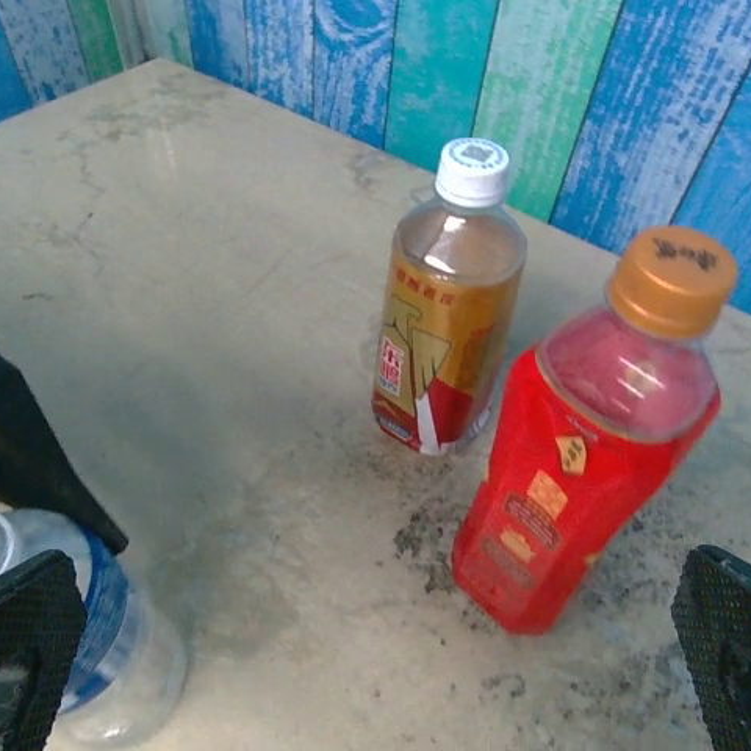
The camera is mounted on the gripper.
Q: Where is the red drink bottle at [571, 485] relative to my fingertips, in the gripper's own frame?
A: 6.9 cm to the right, 6.3 cm down and 10.5 cm forward.
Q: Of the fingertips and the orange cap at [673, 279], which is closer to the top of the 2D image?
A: The orange cap at [673, 279].
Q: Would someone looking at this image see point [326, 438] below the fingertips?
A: No.
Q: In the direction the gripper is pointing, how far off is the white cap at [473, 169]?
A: Approx. 19.6 cm.
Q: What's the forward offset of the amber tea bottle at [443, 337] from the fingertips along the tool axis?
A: Approx. 20.5 cm.
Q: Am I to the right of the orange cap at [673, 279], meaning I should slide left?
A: No.
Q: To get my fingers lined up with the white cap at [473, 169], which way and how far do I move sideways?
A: 4.0 cm to the right.
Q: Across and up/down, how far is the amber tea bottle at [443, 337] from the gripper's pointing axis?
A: 3.3 cm to the right and 5.1 cm down.
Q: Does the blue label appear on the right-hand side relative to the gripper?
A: No.
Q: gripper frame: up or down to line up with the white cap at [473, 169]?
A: Up.
